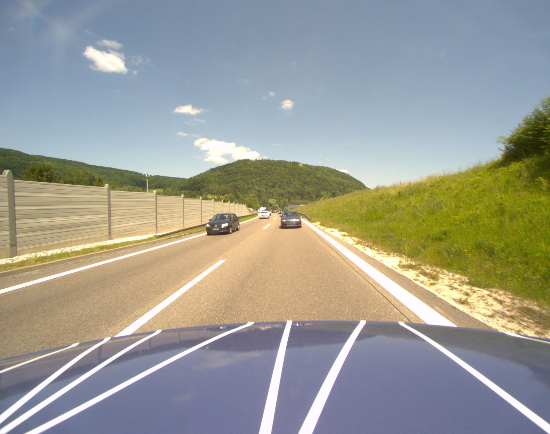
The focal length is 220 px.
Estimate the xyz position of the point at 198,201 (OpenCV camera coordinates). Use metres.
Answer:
(-7.86, -1.64, 23.26)

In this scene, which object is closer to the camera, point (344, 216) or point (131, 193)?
point (131, 193)

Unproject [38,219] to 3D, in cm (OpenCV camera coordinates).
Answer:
(-919, 8, 922)

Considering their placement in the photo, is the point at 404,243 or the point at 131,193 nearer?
the point at 404,243

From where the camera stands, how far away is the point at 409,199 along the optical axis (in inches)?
737

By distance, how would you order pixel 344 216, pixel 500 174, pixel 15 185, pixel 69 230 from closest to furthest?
1. pixel 15 185
2. pixel 69 230
3. pixel 500 174
4. pixel 344 216

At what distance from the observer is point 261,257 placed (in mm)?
7785

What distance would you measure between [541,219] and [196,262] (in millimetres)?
10243

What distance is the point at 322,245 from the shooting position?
9393mm

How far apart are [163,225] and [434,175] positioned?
26.9 metres

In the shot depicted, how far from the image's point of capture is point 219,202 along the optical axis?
30177 mm

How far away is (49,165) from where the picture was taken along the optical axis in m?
30.1

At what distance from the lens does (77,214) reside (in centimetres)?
1073

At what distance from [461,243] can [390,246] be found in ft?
7.49

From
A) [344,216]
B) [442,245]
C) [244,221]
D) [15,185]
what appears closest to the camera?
[442,245]

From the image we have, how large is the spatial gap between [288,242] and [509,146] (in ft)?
58.2

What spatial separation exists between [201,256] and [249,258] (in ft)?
6.70

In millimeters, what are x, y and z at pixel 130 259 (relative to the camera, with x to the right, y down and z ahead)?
(-5454, 1609, 8764)

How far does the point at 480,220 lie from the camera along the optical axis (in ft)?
24.0

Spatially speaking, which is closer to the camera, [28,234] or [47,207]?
[28,234]

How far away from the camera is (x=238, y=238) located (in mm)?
13629

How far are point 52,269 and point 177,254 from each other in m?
3.53

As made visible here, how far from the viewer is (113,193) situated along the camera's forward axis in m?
12.6
